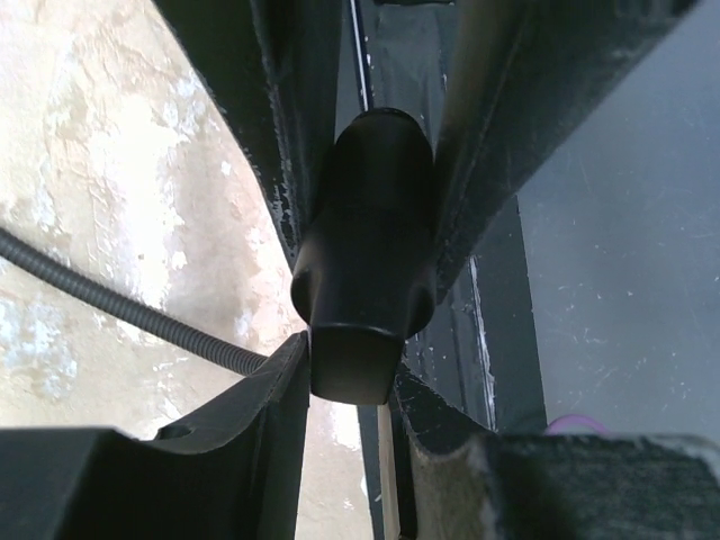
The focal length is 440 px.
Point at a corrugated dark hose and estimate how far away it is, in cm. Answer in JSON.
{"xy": [241, 360], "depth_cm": 28.9}
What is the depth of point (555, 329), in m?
0.354
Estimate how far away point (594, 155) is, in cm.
38.0
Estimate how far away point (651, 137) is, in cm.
40.1
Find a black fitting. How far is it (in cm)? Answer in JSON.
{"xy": [363, 280], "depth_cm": 7.0}
